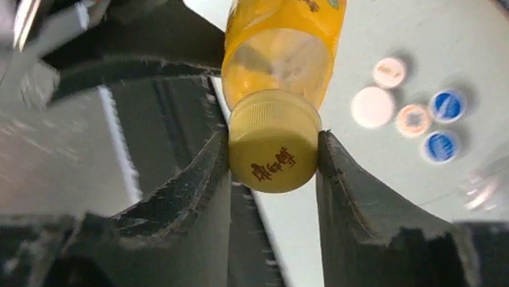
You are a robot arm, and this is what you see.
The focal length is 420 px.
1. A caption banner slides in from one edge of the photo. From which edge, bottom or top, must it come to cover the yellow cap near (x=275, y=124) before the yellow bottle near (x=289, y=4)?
Bottom.
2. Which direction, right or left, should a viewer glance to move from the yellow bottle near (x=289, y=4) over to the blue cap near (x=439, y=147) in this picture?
Right.
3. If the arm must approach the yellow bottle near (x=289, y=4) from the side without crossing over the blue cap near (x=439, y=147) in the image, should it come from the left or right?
Left.
